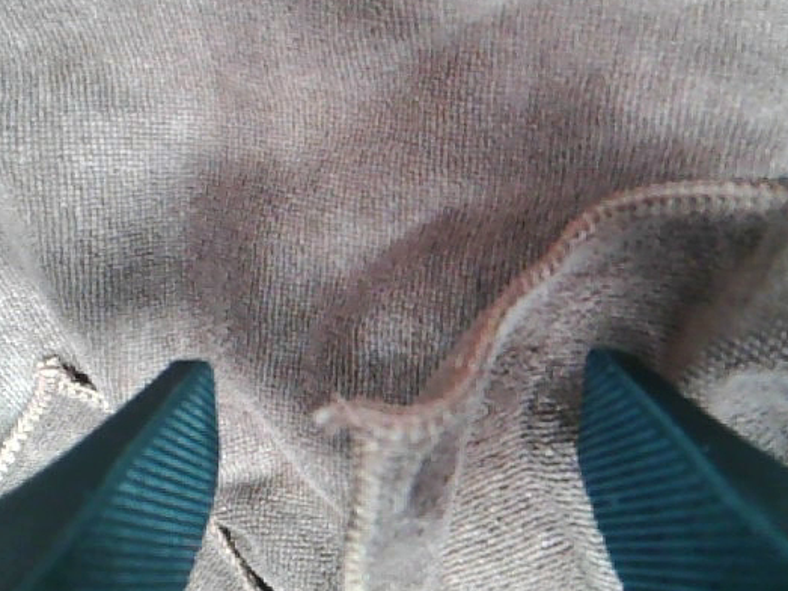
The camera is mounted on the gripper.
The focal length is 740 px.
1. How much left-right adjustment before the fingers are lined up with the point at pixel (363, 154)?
0.2 inches to the left
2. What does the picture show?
It shows a close-up of rumpled grayish-brown cloth with stitched edges, between two teal ribbed gripper fingers.
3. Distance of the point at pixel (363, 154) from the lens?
5.6 inches
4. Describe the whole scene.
Soft, wrinkled grayish-brown fabric fills the view, with stitched edges running across it and a corner near the middle. Two dark teal, ribbed gripper fingers reach in from the lower left and lower right. Light and shadow fall unevenly over the folds.
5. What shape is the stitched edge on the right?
It is a wavy, S-like curve.
